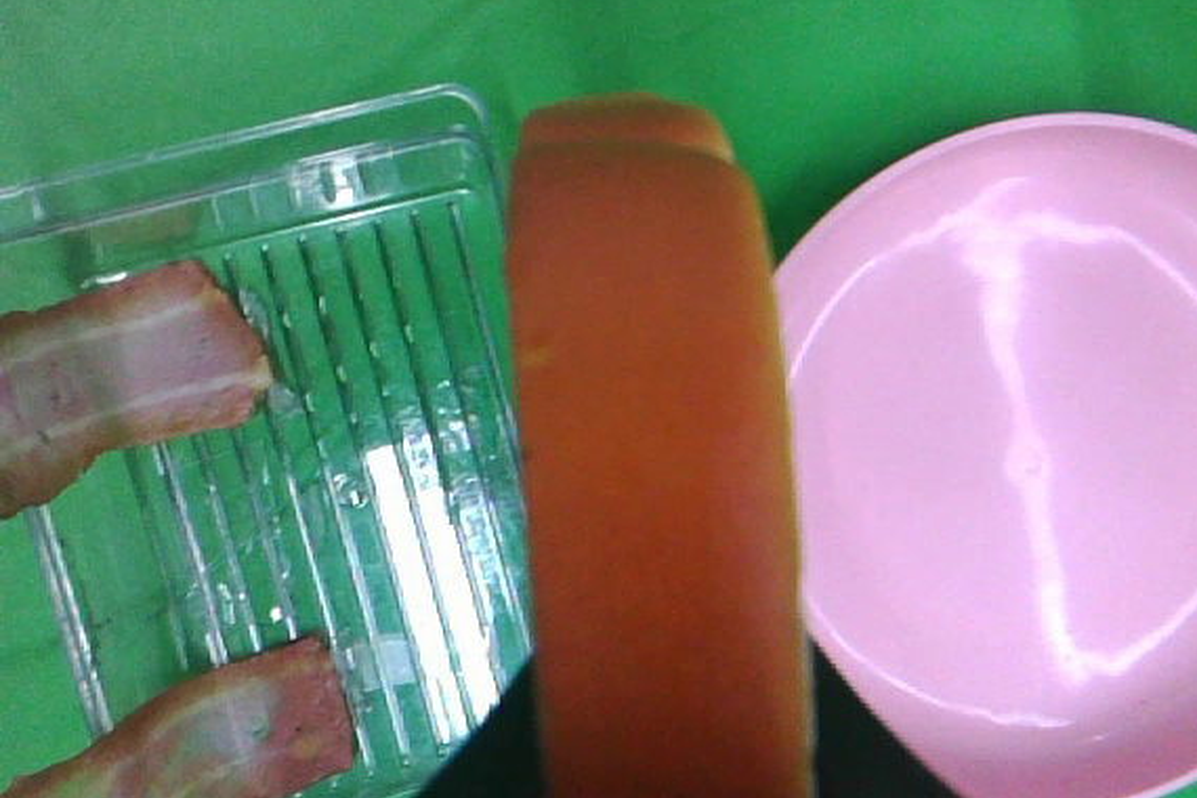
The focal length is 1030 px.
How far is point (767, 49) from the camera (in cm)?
31.6
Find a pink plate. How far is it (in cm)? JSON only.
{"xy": [1065, 326], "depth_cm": 32.7}
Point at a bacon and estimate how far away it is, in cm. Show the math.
Pixel: (148, 358)
Edge pixels: (78, 297), (136, 443)
Size in the image = sqrt((136 - 78)**2 + (443 - 297)**2) = 157 px
Physical size ~ 4.4 cm
Distance from the camera = focal length * physical size / size in the image = 1030 * 4.4 / 157 = 28.9 cm
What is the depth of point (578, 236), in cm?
7.0
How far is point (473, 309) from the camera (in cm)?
31.3
